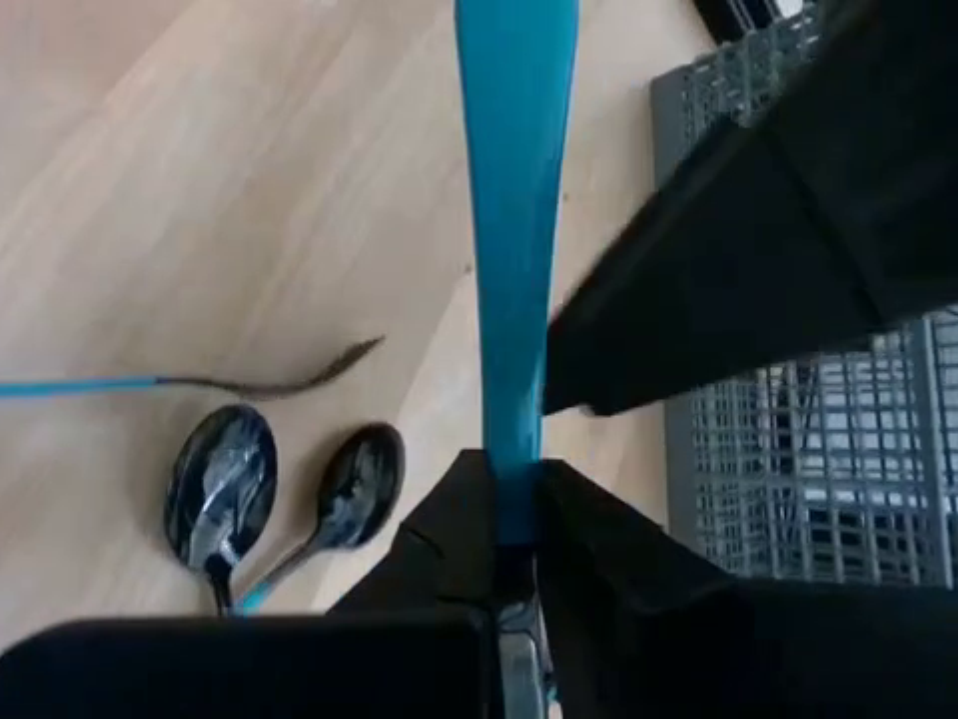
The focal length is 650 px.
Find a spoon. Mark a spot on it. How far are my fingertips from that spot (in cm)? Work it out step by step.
Where the fingertips would meet: at (501, 475), depth ≈ 10.9 cm
Spoon: at (220, 500), depth ≈ 18.1 cm
Ahead = object depth - fingertip depth = 18.1 - 10.9 = 7.2 cm
Right of the fingertips ≈ -7.2 cm
Down from the fingertips ≈ 1.9 cm
Total distance = √(ahead² + right² + down²) = √(7.2² + (-7.2)² + 1.9²) = 10.4 cm
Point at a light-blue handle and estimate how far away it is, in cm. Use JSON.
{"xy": [517, 32], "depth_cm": 7.0}
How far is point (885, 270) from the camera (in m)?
0.075
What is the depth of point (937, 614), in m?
0.035
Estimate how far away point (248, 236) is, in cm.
21.3
